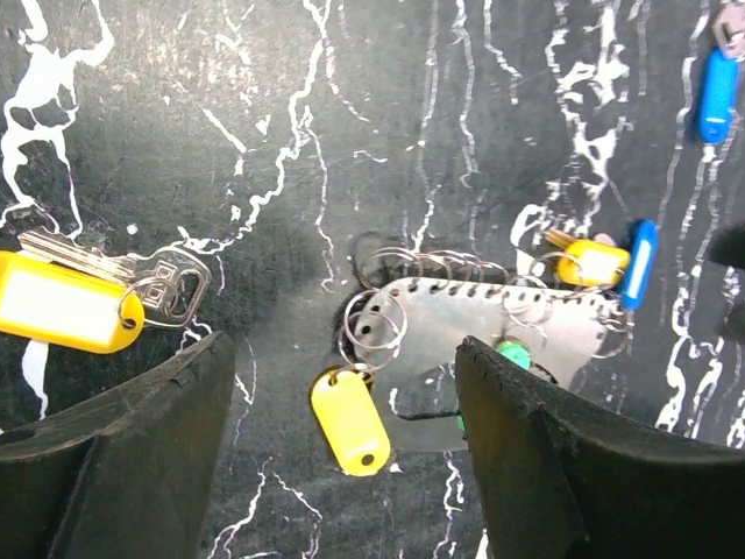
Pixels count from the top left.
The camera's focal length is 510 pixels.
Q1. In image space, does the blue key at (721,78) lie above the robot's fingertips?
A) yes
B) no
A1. A

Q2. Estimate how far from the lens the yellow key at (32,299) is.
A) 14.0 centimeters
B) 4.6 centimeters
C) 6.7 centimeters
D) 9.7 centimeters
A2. A

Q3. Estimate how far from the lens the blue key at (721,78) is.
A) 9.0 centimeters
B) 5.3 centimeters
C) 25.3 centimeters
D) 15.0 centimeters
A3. C

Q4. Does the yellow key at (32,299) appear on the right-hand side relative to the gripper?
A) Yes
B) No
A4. B

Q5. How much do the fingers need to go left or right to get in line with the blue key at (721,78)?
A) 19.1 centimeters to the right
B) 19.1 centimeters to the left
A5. A

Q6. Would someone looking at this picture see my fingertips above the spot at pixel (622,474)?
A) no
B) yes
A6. B

